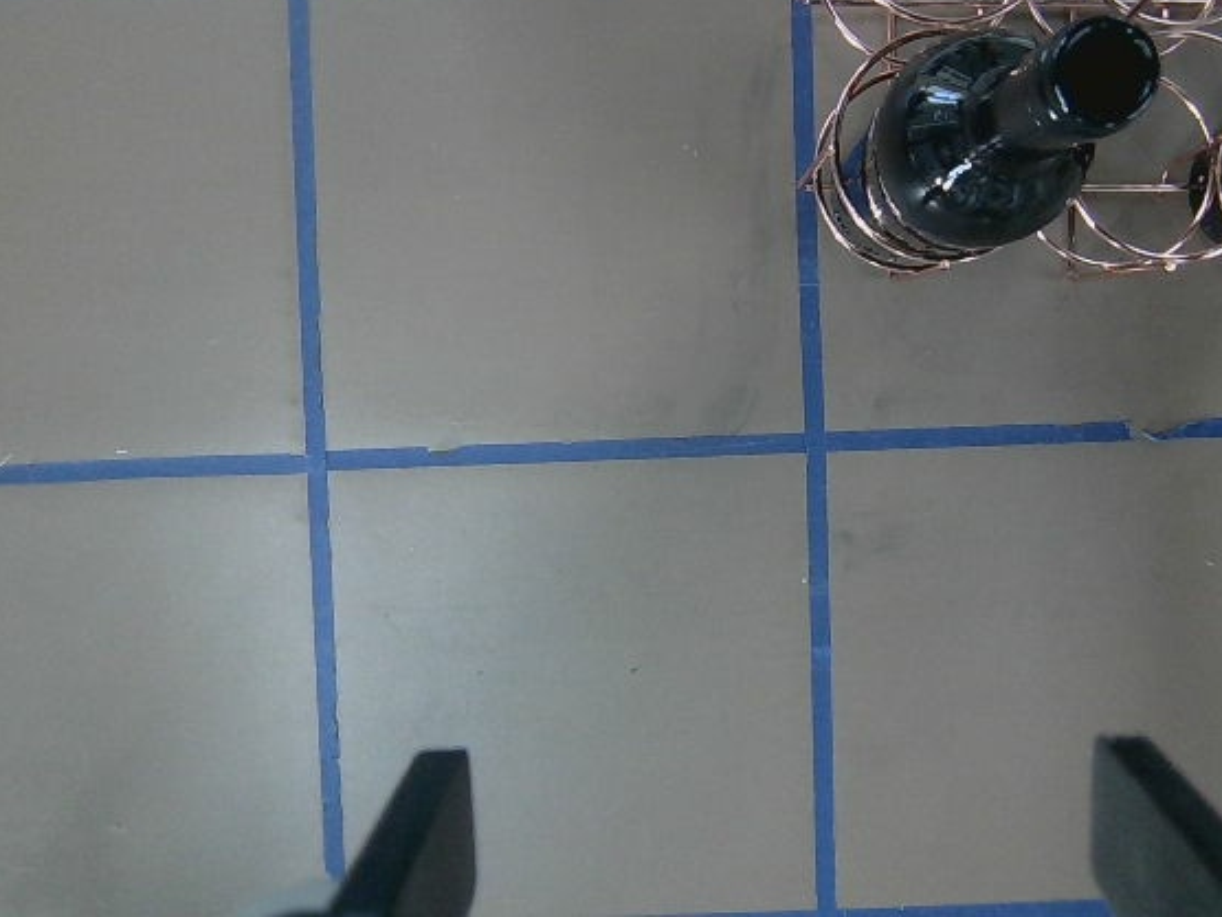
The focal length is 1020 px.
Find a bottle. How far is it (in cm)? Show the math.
Position in the image: (974, 157)
Edges: (971, 33), (1044, 224)
Apparent size = √((1044 - 971)² + (224 - 33)²) = 204 px
True size ≈ 6.6 cm
Depth = focal length · true size / apparent size = 1020 · 6.6 / 204 = 33.0 cm
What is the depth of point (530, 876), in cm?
50.6
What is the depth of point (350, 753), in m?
0.503
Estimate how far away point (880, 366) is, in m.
0.495
